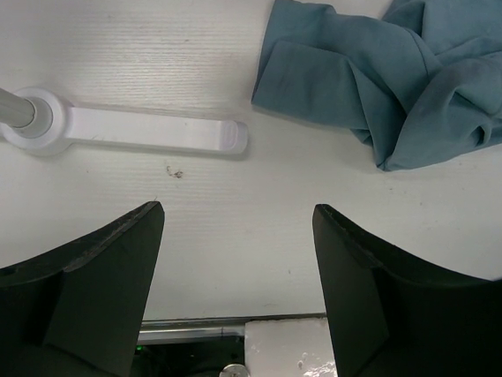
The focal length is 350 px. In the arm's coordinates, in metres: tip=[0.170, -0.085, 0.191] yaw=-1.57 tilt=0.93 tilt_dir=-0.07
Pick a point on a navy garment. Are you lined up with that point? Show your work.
Navy garment: pixel (430, 83)
Where the gripper would land, going straight down: (223, 196)
Error right in the image ≈ 0.154 m
Error up in the image ≈ 0.091 m
Image right, in the arm's axes = (cos(yaw), sin(yaw)) = (cos(-1.57), sin(-1.57)) = (0.001, -1.000)
Image up, in the arm's axes = (-sin(yaw), cos(yaw)) = (1.000, 0.001)
Move = error right × image right + error up × image up = 0.154 × (0.001, -1.000) + 0.091 × (1.000, 0.001) = (0.091, -0.154) m
Target = tip + move = (0.170, -0.085) + (0.091, -0.154) = (0.261, -0.239) m
Length of the move = √(0.091² + (-0.154)²) = 0.179 m
Lined up (within 0.02 m)? 0.179 ≥ 0.02, so no
